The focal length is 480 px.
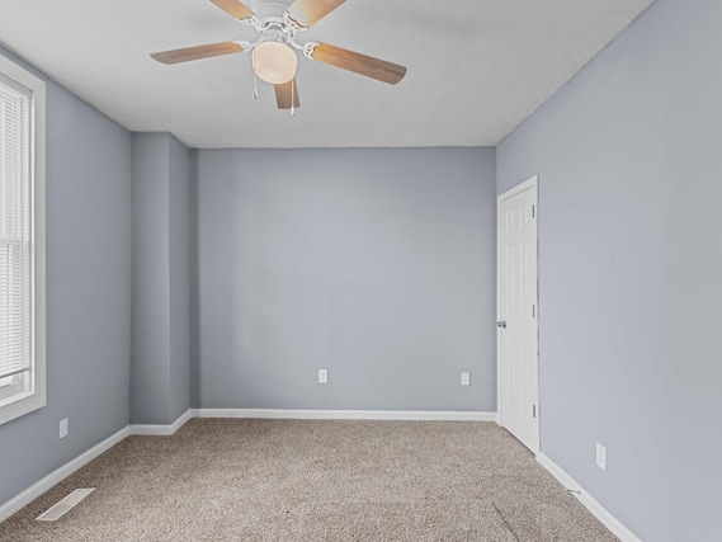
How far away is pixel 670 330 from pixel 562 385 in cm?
112

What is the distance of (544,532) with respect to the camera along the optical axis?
8.06 ft

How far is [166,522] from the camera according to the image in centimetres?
249

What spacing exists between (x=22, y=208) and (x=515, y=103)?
10.2 feet

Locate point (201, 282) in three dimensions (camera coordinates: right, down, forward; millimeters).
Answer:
(-1470, 105, 4403)

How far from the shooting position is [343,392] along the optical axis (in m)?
4.40

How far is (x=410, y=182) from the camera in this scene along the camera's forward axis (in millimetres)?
4417

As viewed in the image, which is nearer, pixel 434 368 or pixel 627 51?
pixel 627 51

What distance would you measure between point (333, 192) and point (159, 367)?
211 centimetres

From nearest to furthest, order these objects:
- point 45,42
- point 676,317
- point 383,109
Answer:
point 676,317
point 45,42
point 383,109

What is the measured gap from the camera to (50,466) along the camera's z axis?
2839 mm

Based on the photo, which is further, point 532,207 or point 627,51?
point 532,207

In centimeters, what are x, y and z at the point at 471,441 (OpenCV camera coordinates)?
(86, 132, 381)

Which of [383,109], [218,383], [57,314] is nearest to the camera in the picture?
[57,314]

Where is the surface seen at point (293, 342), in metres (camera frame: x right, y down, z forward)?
(-0.61, 0.65, 4.39)

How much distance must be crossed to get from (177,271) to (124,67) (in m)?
1.83

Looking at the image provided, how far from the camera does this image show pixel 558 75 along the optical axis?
288cm

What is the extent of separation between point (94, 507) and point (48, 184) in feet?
6.12

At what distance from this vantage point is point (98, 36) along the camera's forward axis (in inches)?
92.1

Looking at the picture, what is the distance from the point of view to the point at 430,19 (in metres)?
2.23

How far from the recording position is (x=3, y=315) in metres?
2.54

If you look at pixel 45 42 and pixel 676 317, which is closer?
pixel 676 317

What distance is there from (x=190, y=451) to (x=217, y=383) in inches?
36.4
